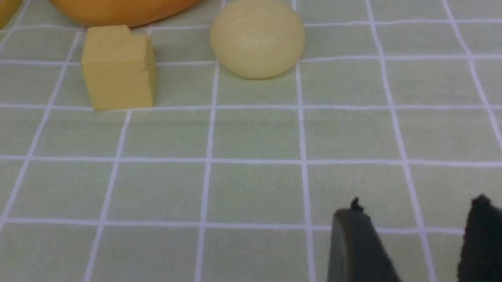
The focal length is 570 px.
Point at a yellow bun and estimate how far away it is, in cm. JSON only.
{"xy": [258, 27], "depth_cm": 32.2}
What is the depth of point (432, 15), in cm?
36.5
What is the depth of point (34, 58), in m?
0.376
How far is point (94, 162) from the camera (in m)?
0.303
